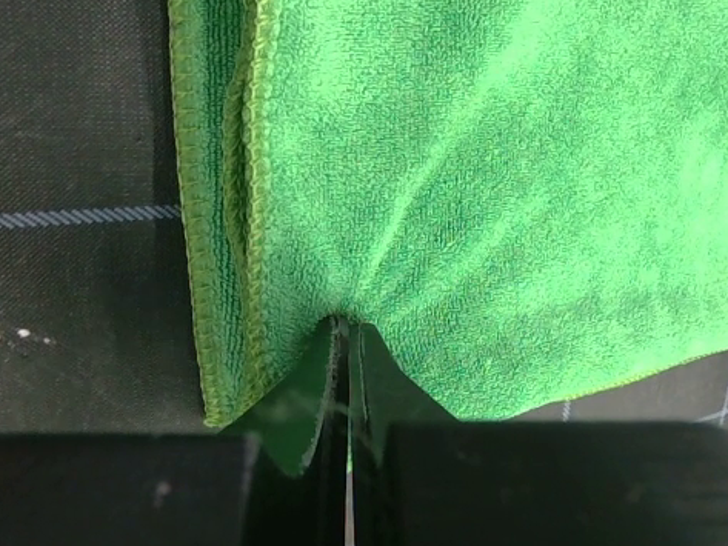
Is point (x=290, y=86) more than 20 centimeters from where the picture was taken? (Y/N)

N.

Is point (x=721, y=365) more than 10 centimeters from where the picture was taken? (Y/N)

Y.

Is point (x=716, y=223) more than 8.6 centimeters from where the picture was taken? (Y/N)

Y.

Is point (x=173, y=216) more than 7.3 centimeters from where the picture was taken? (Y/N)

Y.

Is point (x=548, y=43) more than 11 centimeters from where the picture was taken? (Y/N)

Y.

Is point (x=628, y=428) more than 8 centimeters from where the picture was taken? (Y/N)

N.

